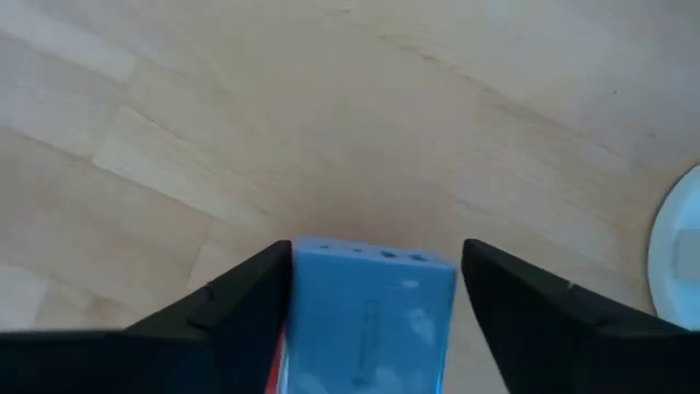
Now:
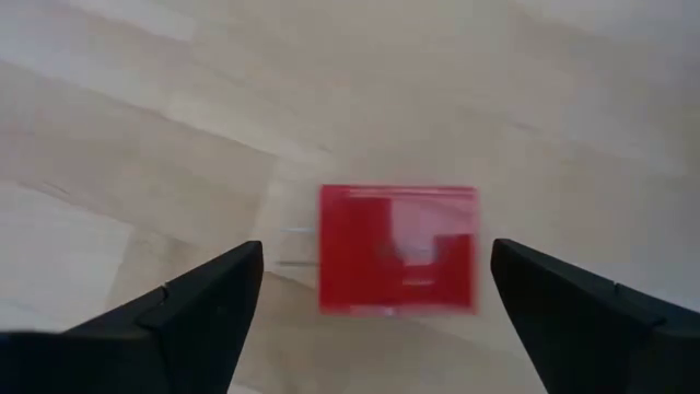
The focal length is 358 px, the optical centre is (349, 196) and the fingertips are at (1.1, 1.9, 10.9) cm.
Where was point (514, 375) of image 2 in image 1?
out of view
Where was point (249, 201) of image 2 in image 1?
[182, 262]
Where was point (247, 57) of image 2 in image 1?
[189, 105]
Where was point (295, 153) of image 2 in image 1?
[234, 214]
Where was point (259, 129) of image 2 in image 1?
[197, 186]
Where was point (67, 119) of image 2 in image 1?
out of view
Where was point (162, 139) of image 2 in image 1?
[89, 189]
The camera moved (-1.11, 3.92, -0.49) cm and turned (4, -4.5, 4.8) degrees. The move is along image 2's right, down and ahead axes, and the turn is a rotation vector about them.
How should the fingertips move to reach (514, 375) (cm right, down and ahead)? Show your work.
Match in image 1: out of view, so can't triangulate
Depth ≈ 14.6 cm
Right of the camera = (x − centre x) × depth ÷ focal length = (514 − 349) × 14.6 ÷ 358 = 6.7 cm
Down from the camera = (y − centre y) × depth ÷ focal length = (375 − 196) × 14.6 ÷ 358 = 7.3 cm
From the fingertips = (right, down, depth) − fingertips = (6.7, 7.3, 14.6) − (1.1, 1.9, 10.9) = (5.6, 5.4, 3.7) cm
If I closed now, would that point be between the fingertips? no
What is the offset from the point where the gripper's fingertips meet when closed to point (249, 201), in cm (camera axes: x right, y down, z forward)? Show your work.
Match in image 1: (182, 262)
Lens distortion: small
Without the rotation = (182, 262) rotated by (-4, 4.5, -4.8) degrees = (220, 298)
Parallax in y = 298 − 201 = 97 px
Pixels from centre = 298 − 196 = 102 px
Depth = (focal length × move down − pixels from centre × move ahead) ÷ parallax = (358 × 3.92 − 102 × (-0.49)) ÷ 97 = (1403.36 − (-49.98)) ÷ 97 = 1453.34 ÷ 97 = 15.0 cm
Right of the camera = (x − centre x) × depth ÷ focal length = (249 − 349) × 15.0 ÷ 358 = -4.2 cm
Down from the camera = (y − centre y) × depth ÷ focal length = (201 − 196) × 15.0 ÷ 358 = 0.2 cm
From the fingertips = (right, down, depth) − fingertips = (-4.2, 0.2, 15.0) − (1.1, 1.9, 10.9) = (-5.3, -1.7, 4.1) cm
If I closed now, would that point be between the fingertips? no
